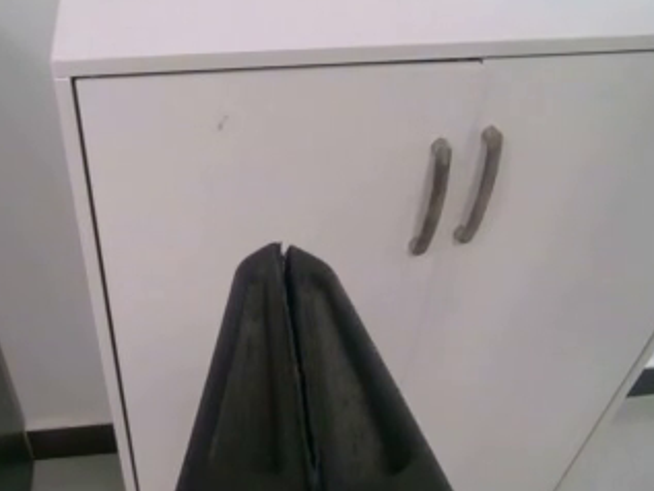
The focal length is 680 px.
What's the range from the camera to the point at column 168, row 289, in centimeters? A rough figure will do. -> 49 centimetres
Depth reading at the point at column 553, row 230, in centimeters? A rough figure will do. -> 55 centimetres
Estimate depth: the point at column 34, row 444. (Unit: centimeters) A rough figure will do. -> 100 centimetres
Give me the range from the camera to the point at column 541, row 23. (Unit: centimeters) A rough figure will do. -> 46 centimetres
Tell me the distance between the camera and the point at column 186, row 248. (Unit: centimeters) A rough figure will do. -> 47 centimetres
